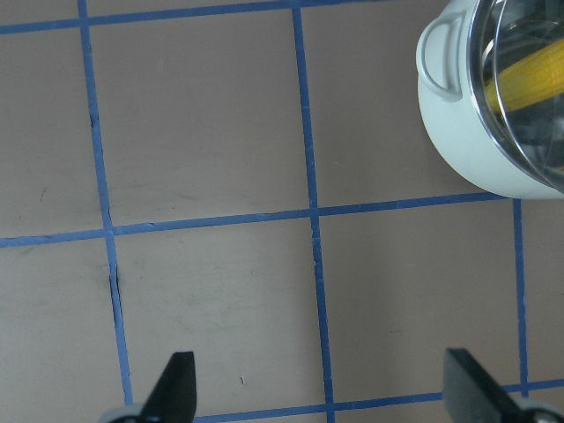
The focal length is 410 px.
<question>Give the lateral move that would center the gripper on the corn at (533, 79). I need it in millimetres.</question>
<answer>221 millimetres to the right</answer>
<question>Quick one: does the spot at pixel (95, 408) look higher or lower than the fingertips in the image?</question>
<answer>lower</answer>
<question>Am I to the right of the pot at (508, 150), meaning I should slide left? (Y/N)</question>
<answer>N</answer>
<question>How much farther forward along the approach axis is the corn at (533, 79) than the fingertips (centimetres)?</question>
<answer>around 23.6 centimetres</answer>
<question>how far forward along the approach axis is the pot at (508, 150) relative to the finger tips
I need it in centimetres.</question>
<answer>around 19.1 centimetres</answer>
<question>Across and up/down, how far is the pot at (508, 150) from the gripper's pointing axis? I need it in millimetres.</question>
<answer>175 millimetres to the right and 90 millimetres up</answer>
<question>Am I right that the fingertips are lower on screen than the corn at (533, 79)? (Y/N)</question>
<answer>Y</answer>
